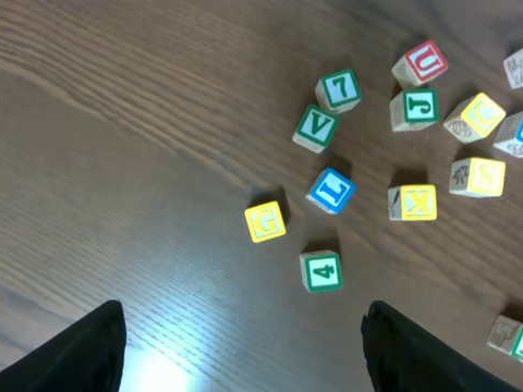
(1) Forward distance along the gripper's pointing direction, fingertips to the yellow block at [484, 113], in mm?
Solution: 239 mm along the approach axis.
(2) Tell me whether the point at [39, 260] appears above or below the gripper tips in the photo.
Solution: The point at [39, 260] appears above the gripper tips in the photo.
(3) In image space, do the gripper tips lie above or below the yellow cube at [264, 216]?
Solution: The gripper tips appear below the yellow cube at [264, 216] in the photo.
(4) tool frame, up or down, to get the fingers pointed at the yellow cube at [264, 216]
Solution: It's down.
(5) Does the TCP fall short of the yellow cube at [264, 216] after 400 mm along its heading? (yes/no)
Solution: No.
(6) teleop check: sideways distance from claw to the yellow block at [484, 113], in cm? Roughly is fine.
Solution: It's 21 cm right.
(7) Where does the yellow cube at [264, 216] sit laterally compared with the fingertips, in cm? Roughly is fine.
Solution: Close to 2 cm right.
